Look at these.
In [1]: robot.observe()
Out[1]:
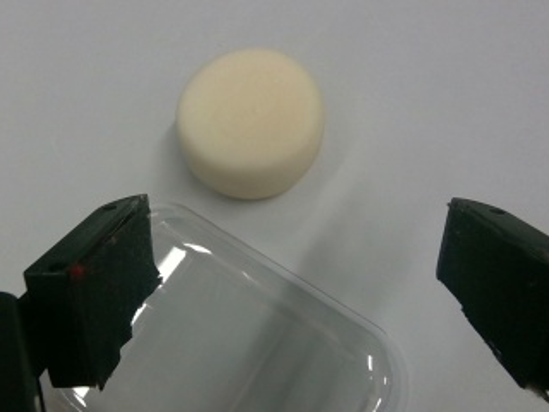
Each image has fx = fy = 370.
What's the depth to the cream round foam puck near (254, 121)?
About 0.154 m.

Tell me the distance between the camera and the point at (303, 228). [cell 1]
About 0.176 m.

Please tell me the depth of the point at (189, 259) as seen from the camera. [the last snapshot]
About 0.174 m.

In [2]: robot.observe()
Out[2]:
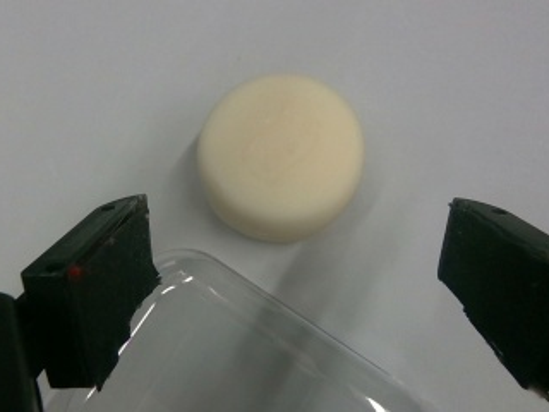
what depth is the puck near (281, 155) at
About 0.138 m.

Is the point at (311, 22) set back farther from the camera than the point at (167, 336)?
Yep.

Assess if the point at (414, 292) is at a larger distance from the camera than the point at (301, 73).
Nope.

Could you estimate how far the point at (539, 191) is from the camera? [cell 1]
About 0.177 m.

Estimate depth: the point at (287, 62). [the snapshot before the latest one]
About 0.165 m.

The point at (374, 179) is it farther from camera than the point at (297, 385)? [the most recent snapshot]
Yep.

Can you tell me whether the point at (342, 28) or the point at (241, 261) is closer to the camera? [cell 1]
The point at (241, 261).

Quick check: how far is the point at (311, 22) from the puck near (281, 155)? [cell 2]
About 0.102 m.

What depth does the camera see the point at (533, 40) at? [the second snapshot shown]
About 0.197 m.

